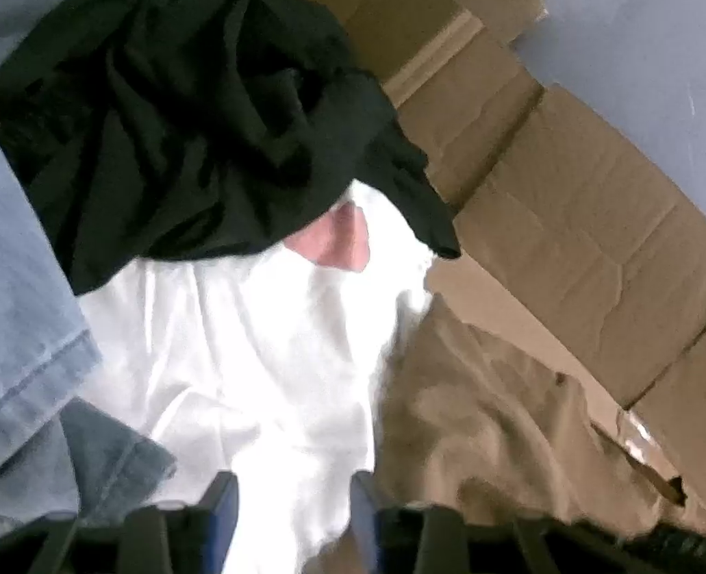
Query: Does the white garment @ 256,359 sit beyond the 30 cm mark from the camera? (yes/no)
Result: No
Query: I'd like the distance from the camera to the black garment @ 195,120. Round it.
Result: Approx. 23 cm
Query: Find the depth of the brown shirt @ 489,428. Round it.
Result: Approx. 29 cm
